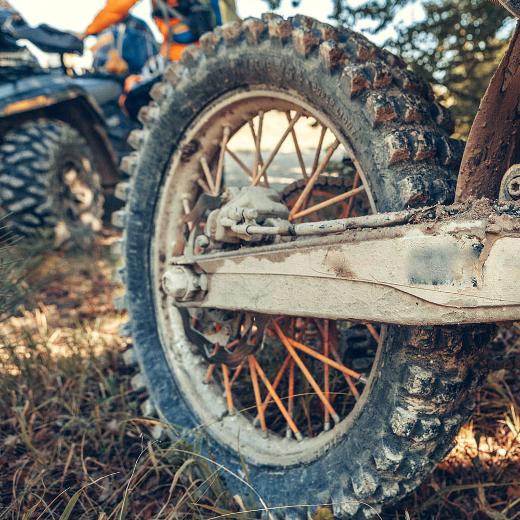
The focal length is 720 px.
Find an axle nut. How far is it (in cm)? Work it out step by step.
Location: (183, 283)
Opposite edges: (162, 281), (207, 285)
Size in pixels = √((207 - 162)² + (285 - 281)²) = 45 px
Physical size ≈ 5.1 cm
Distance from the camera = focal length × physical size / size in pixels = 720 × 5.1 / 45 = 81.6 cm
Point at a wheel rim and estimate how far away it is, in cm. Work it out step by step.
Location: (295, 347)
Opposite edges: (250, 92), (282, 464)
Size in pixels = √((282 - 250)² + (464 - 92)²) = 373 px
Physical size ≈ 47.7 cm
Distance from the camera = focal length × physical size / size in pixels = 720 × 47.7 / 373 = 92.1 cm
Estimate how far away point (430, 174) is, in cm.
68.1
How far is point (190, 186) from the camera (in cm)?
96.0
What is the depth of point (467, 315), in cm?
60.3
